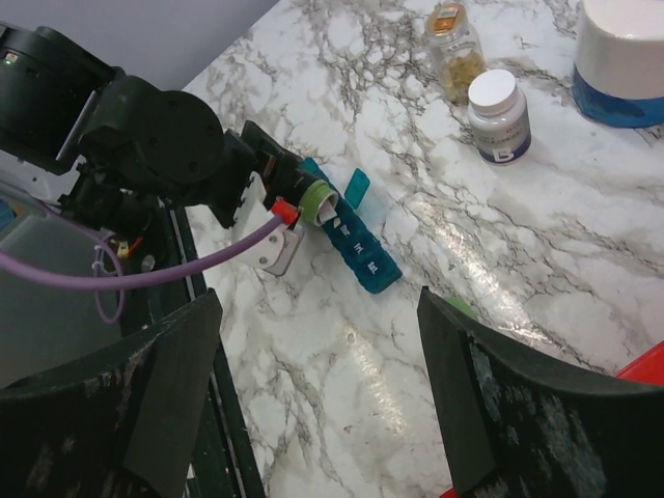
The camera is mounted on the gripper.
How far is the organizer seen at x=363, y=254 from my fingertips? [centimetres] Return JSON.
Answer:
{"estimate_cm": 27.0}
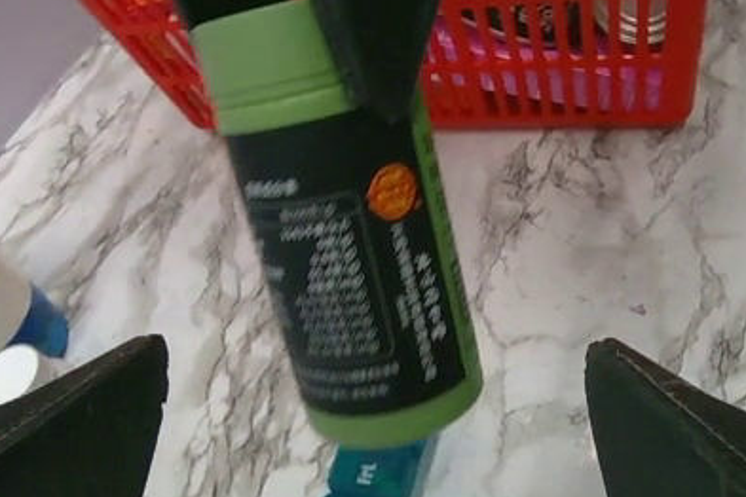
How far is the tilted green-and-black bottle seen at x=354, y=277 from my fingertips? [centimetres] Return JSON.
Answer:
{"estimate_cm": 2.7}
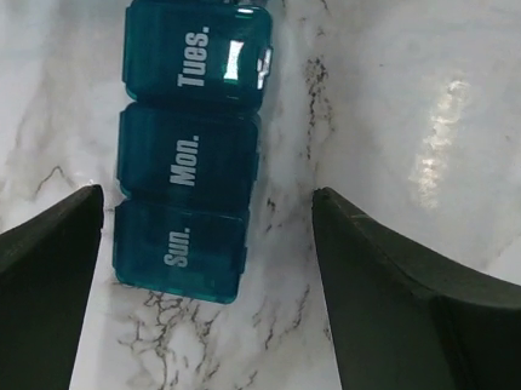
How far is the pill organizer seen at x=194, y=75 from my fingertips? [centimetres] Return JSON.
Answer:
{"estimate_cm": 4.3}
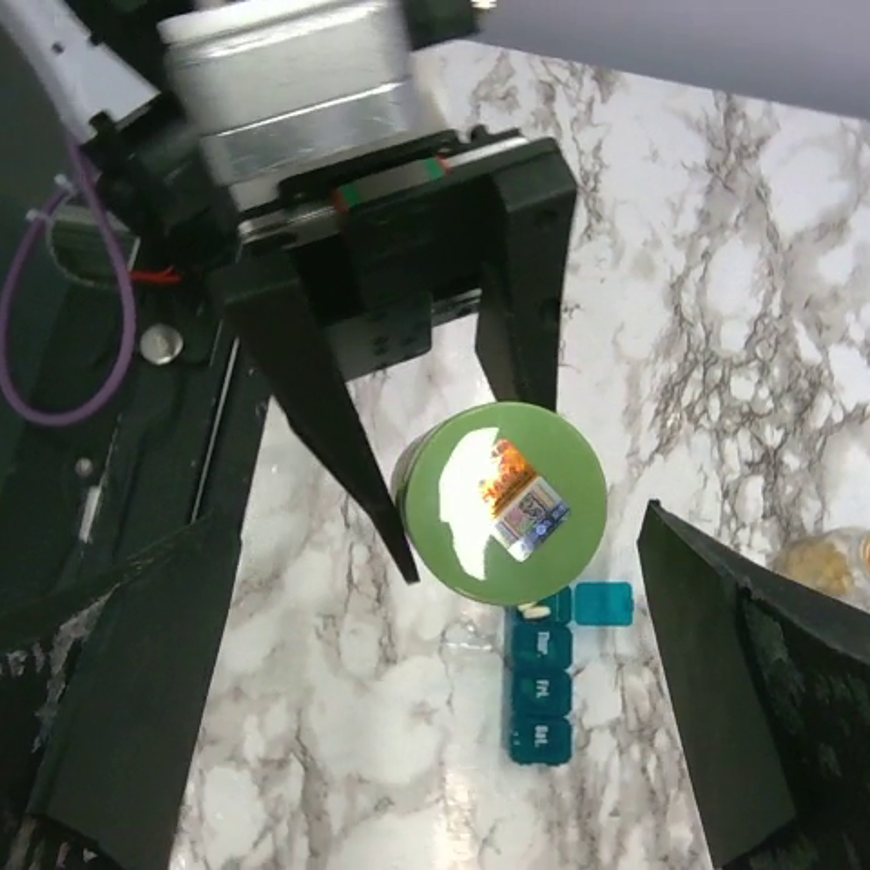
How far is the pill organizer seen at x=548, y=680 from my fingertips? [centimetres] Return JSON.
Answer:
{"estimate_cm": 34.2}
